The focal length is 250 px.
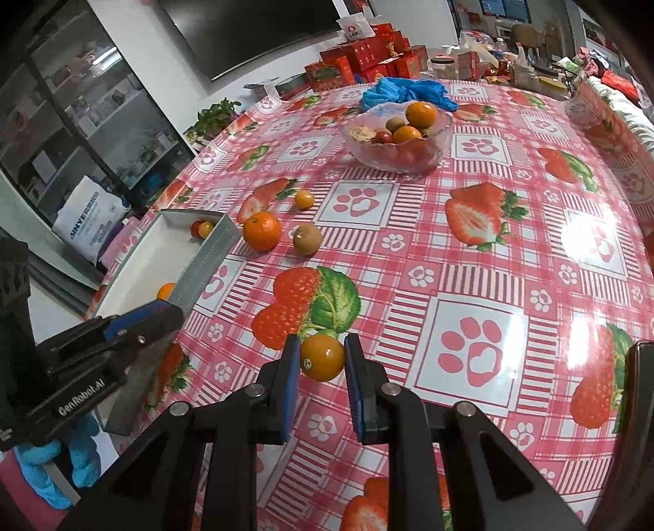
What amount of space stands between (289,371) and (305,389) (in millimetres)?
86

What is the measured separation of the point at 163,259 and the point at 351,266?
0.962 feet

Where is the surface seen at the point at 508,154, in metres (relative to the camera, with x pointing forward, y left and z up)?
(0.209, -0.224, 0.149)

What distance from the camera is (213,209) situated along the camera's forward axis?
1.171ft

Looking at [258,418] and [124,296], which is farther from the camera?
[124,296]

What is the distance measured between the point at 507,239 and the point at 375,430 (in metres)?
0.186

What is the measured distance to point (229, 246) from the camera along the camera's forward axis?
273mm

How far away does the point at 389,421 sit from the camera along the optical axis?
64 millimetres

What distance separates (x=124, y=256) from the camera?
352 mm

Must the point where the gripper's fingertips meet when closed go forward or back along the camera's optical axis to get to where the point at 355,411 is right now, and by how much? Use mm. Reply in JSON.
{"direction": "back", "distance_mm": 57}

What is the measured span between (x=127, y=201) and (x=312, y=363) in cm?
138.6

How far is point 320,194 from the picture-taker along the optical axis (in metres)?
0.274

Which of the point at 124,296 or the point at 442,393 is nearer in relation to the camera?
the point at 442,393

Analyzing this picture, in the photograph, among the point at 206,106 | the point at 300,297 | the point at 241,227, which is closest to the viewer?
the point at 300,297

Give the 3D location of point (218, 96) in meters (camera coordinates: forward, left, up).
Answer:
(1.442, 0.786, 1.409)

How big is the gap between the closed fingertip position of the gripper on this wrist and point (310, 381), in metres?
0.050

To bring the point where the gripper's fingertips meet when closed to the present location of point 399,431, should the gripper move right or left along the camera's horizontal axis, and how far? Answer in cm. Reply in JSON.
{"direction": "right", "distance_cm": 2.0}

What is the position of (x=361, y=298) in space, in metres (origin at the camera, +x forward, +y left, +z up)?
(0.185, -0.031, -0.015)

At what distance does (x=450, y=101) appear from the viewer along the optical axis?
302 mm

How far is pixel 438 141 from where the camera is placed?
0.191m

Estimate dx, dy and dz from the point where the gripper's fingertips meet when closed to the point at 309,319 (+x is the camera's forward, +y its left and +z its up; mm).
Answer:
(63, 9, 6)

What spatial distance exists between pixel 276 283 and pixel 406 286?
112 millimetres

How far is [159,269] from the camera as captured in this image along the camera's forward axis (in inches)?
12.62

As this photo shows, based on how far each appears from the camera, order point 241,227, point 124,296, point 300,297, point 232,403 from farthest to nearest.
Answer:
point 124,296
point 241,227
point 300,297
point 232,403

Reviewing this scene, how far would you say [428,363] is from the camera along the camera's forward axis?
142 mm

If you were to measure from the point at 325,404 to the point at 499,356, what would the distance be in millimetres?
119

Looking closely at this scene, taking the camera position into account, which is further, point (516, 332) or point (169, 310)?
point (169, 310)
